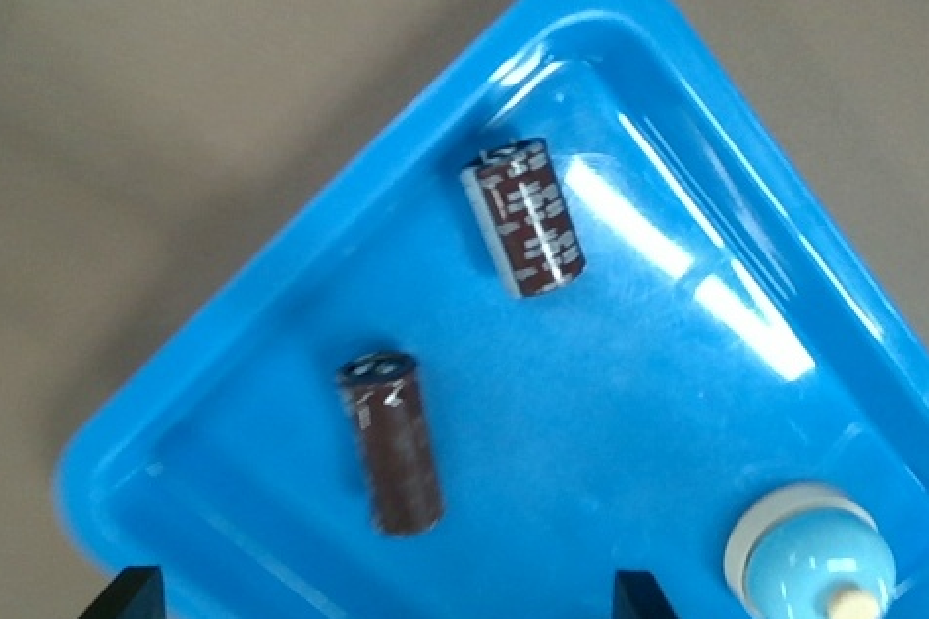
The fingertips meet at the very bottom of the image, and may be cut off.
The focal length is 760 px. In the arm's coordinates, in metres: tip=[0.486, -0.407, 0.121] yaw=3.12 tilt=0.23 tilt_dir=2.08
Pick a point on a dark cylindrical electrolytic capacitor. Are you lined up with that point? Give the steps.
Dark cylindrical electrolytic capacitor: at (380, 388)
Going straight down, the gripper lands at: (370, 423)
Error right in the image: about 0.004 m
Error up in the image: about 0.013 m
Image right, in the arm's axes = (cos(yaw), sin(yaw)) = (cos(3.12), sin(3.12)) = (-1.000, 0.022)
Image up, in the arm's axes = (-sin(yaw), cos(yaw)) = (-0.022, -1.000)
Move = error right * image right + error up * image up = 0.004 * (-1.000, 0.022) + 0.013 * (-0.022, -1.000) = (-0.004, -0.013) m
Goal = tip + move = (0.486, -0.407) + (-0.004, -0.013) = (0.482, -0.420) m
Length of the move = sqrt((-0.004)^2 + (-0.013)^2) = 0.014 m
Lined up (within 0.02 m)? 0.014 < 0.02, so yes
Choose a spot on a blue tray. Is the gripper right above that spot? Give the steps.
Blue tray: at (725, 358)
Going straight down, the gripper lands at: (370, 423)
Error right in the image: about 0.140 m
Error up in the image: about 0.005 m
Image right, in the arm's axes = (cos(yaw), sin(yaw)) = (cos(3.12), sin(3.12)) = (-1.000, 0.022)
Image up, in the arm's axes = (-sin(yaw), cos(yaw)) = (-0.022, -1.000)
Move = error right * image right + error up * image up = 0.140 * (-1.000, 0.022) + 0.005 * (-0.022, -1.000) = (-0.140, -0.002) m
Goal = tip + move = (0.486, -0.407) + (-0.140, -0.002) = (0.346, -0.409) m
Length of the move = sqrt((-0.140)^2 + (-0.002)^2) = 0.140 m
Lined up (within 0.02 m)? 0.140 >= 0.02, so no
